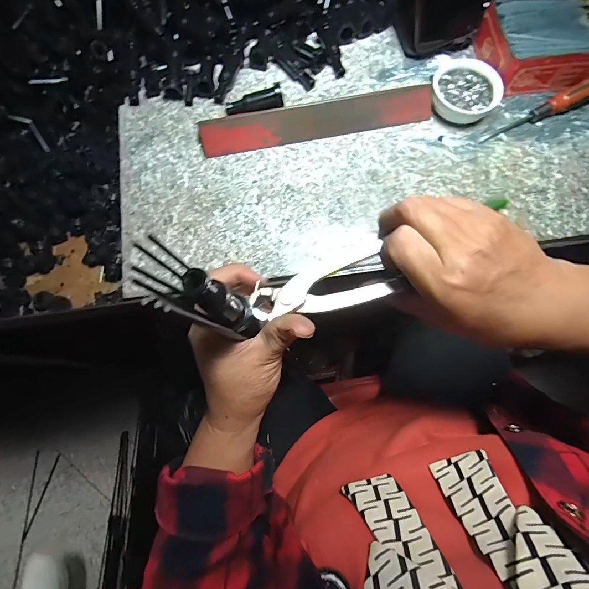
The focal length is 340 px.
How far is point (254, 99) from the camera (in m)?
0.37
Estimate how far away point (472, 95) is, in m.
0.37
